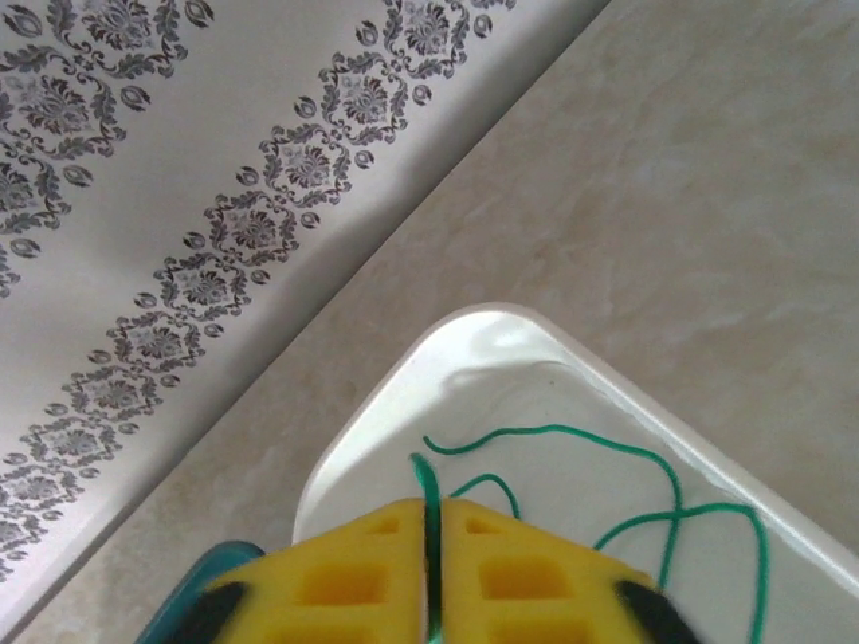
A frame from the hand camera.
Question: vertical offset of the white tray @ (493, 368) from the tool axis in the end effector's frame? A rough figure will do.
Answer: down by 6 cm

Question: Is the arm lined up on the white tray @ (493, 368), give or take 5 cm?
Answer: no

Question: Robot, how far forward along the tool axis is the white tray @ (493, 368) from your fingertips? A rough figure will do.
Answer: 16 cm

